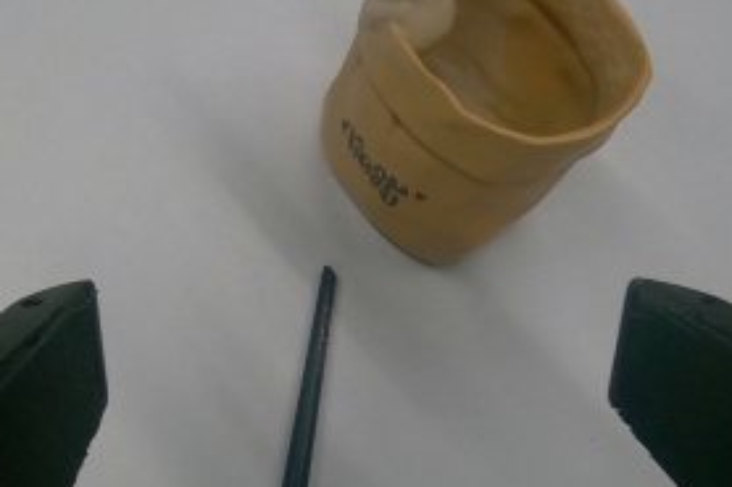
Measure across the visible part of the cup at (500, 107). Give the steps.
Actual span ≈ 9.3 cm
Opposite edges: (325, 107), (633, 107)
Apparent span = 633 - 325 = 308 px
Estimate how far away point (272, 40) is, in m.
0.243
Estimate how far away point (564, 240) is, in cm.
21.9
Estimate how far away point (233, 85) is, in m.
0.232
